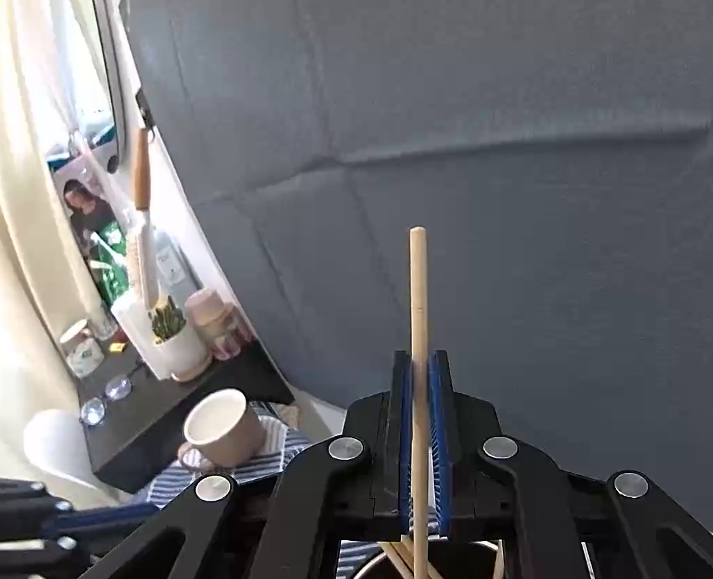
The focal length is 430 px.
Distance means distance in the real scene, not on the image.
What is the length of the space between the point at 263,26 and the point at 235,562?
292 millimetres

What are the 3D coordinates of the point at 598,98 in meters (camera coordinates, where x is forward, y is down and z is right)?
(0.130, -0.072, 0.090)

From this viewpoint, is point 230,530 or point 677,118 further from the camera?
point 677,118

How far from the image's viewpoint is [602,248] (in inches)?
6.49

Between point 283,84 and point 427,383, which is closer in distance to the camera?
point 427,383

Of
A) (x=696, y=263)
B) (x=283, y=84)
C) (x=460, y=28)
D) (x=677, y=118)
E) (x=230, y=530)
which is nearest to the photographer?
(x=230, y=530)

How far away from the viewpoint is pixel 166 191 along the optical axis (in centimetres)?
61.9

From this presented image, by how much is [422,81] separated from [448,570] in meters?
0.250

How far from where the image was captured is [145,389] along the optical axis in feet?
2.183

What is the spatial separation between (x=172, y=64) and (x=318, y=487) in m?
0.450

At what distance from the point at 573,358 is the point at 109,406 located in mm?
748

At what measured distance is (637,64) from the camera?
0.365ft

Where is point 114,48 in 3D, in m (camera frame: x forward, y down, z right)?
(0.501, -0.354, -0.388)

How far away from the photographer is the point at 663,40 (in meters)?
0.099

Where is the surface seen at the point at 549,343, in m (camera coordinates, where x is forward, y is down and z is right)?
(0.220, 0.032, 0.107)

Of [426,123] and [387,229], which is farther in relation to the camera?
[387,229]

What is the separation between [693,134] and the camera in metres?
0.109

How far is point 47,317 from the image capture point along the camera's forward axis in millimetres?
925

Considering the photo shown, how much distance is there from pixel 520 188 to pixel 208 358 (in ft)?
1.901

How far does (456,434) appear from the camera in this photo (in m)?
0.087

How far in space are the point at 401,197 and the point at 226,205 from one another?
27.0 centimetres

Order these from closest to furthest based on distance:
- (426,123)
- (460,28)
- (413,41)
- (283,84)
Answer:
(460,28) < (413,41) < (426,123) < (283,84)

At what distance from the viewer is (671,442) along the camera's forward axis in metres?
0.190
